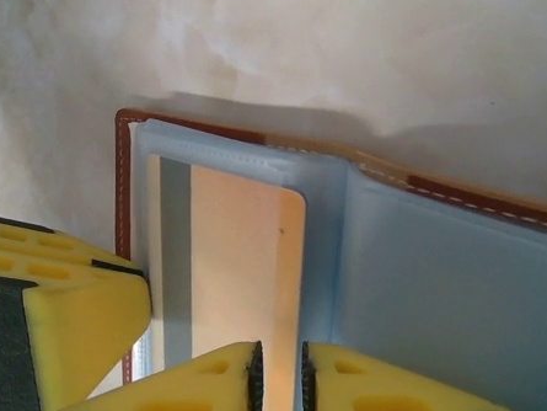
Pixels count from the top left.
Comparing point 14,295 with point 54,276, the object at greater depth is point 54,276.
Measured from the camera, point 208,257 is 12.8 centimetres away.
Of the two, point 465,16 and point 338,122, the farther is point 338,122.
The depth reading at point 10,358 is 10.7 centimetres.
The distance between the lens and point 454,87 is 9.0 centimetres.
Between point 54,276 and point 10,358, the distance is 2.4 centimetres.
